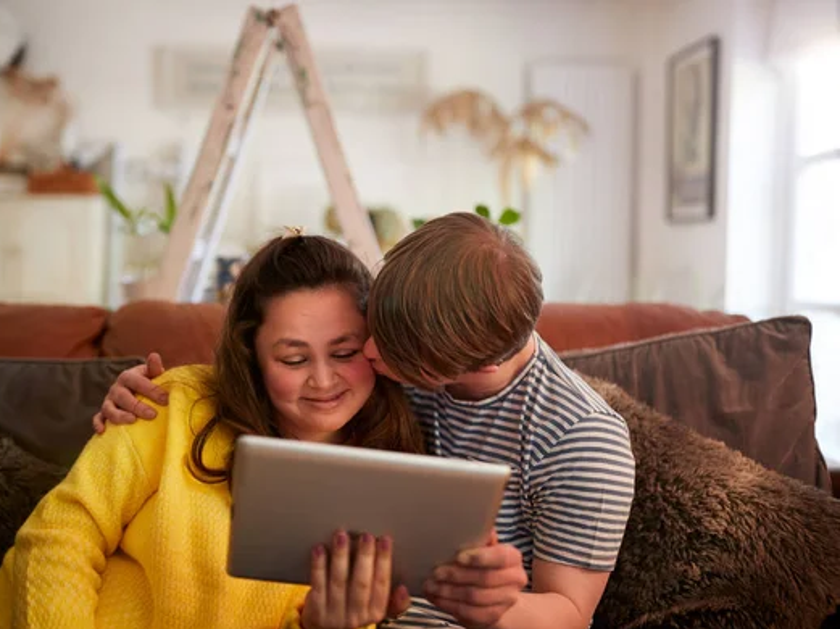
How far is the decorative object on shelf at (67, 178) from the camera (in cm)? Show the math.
Endpoints: (27, 179), (96, 180)
Real size: about 36.8 cm
Size in pixels = sqrt((96 - 27)^2 + (180 - 179)^2) = 69 px
Focal length: about 960 px
Depth = focal length * real size / size in pixels = 960 * 36.8 / 69 = 512.0 cm
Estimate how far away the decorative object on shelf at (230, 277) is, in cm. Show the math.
Endpoints: (237, 256), (217, 301)
Real size: about 14.4 cm
Size in pixels = sqrt((237 - 217)^2 + (301 - 256)^2) = 49 px
Depth = focal length * real size / size in pixels = 960 * 14.4 / 49 = 282.1 cm
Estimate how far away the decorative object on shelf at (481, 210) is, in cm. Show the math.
Endpoints: (414, 219), (522, 218)
Real size: about 35.1 cm
Size in pixels = sqrt((522 - 414)^2 + (219 - 218)^2) = 108 px
Depth = focal length * real size / size in pixels = 960 * 35.1 / 108 = 312.0 cm
